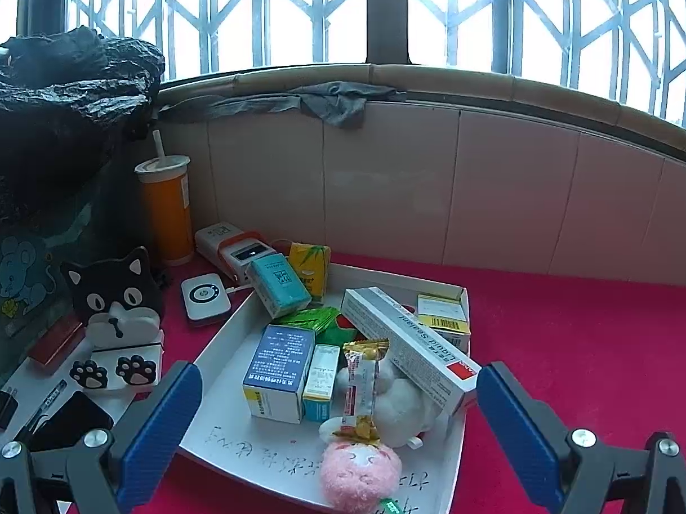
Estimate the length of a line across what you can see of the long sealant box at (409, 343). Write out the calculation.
Real size ≈ 4.5 cm
Endpoints: (392, 362), (427, 326)
Apparent size = sqrt((427 - 392)^2 + (362 - 326)^2) = 50 px
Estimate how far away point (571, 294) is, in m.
0.454
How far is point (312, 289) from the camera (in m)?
0.421
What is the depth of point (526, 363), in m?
0.348
